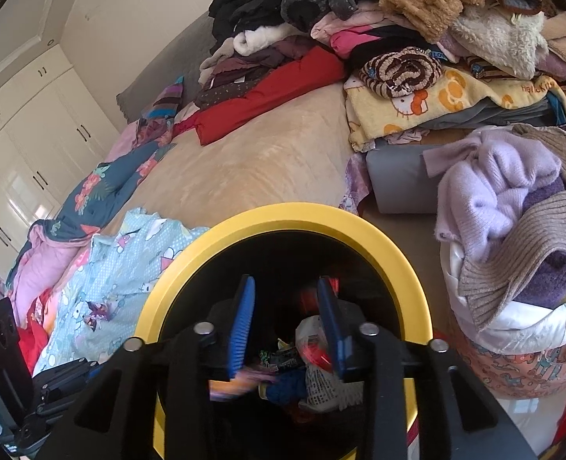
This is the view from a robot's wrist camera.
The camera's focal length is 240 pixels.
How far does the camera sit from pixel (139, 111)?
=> 66.0 inches
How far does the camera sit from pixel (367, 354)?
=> 2.7 inches
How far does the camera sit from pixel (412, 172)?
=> 21.7 inches
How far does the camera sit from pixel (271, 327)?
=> 14.7 inches
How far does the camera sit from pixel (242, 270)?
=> 10.6 inches
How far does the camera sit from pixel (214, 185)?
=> 17.8 inches
